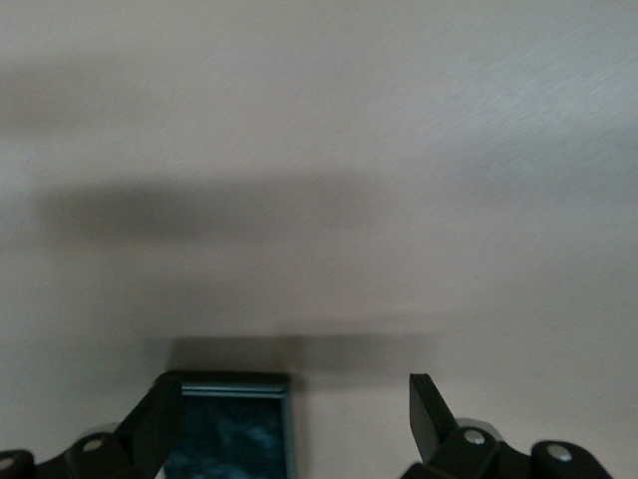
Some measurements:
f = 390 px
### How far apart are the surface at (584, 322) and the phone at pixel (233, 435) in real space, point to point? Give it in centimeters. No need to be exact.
18 cm

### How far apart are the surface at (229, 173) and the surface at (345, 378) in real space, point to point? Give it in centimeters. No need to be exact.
12 cm

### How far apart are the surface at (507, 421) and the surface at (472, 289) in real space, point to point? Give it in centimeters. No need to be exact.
7 cm

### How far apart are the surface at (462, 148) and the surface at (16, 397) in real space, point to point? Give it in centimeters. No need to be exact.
28 cm

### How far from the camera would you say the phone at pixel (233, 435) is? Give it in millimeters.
194 mm

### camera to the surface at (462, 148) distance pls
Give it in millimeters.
169 mm

